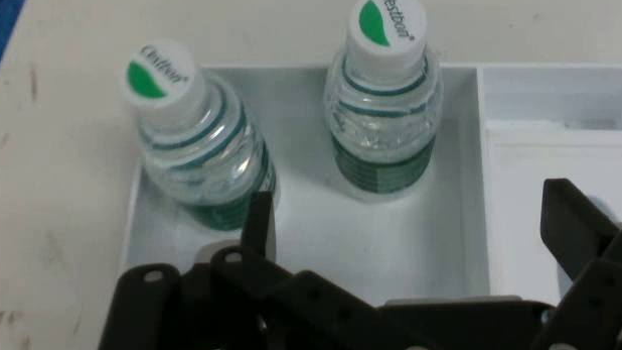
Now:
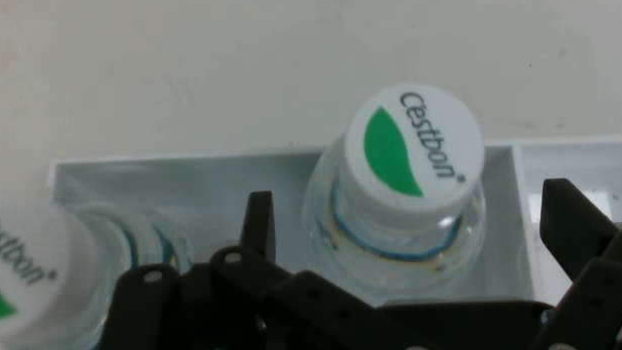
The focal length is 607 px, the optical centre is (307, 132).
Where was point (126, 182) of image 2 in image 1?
hidden
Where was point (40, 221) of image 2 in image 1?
[174, 55]
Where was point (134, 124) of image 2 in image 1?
[200, 60]
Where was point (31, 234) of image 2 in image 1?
[170, 61]
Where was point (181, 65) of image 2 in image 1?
[237, 17]
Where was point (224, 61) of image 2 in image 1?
[270, 16]
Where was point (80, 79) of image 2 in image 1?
[159, 25]
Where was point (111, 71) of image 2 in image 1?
[183, 20]
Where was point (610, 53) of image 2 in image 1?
[574, 20]
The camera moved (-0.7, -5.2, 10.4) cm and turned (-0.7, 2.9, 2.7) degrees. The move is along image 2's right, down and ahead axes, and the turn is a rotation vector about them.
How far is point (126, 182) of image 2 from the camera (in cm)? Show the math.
Same point in image 1: hidden, so can't triangulate
Depth ≈ 28.1 cm
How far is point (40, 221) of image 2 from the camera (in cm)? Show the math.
Same point in image 1: (174, 55)
Lens distortion: small
With the camera's turn undone = (174, 55) rotated by (0.7, -2.9, -2.7) degrees = (137, 54)
Parallax in y = 54 - 221 = -167 px
Pixels from centre = 54 - 132 = -78 px
Depth = (focal length · move down - pixels from centre · move ahead) / parallax = (607 · (-5.2) - (-78) · 10.4) / (-167) = (-3156.4 - (-811.2)) / (-167) = -2345.2 / (-167) = 14.0 cm
